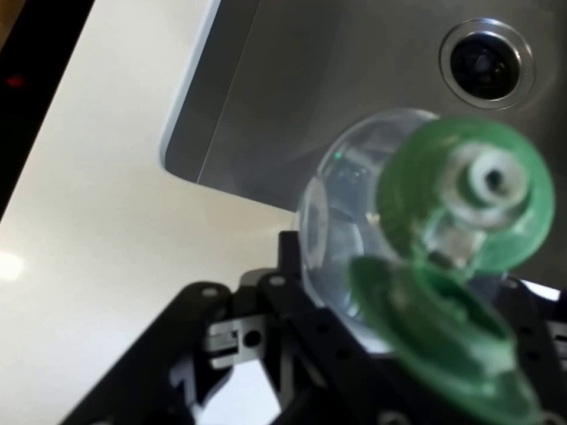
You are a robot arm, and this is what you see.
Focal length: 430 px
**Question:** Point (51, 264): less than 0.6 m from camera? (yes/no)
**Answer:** Yes

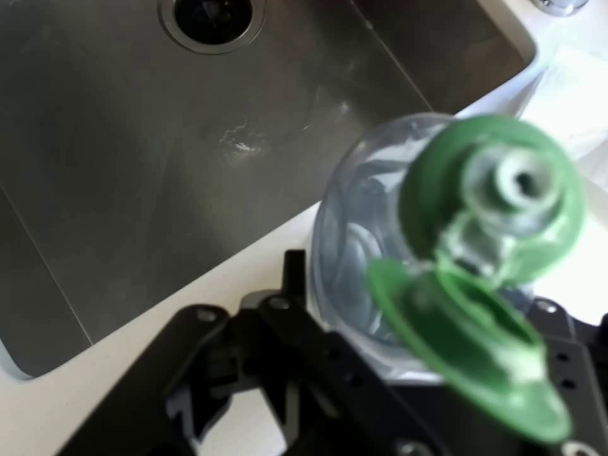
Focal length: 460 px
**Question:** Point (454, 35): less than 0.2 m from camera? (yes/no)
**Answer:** No

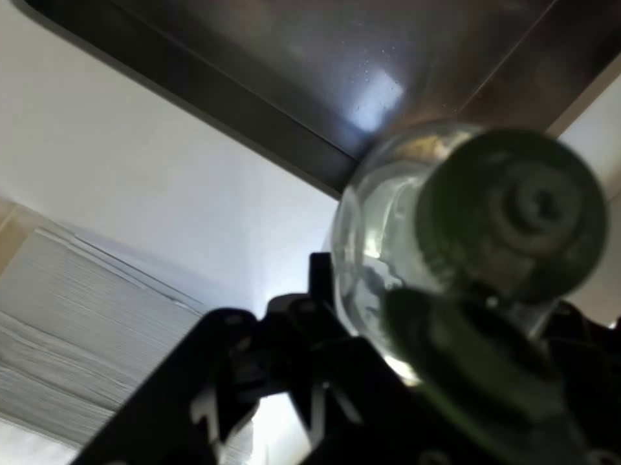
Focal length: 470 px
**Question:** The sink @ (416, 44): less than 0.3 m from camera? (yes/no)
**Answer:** No

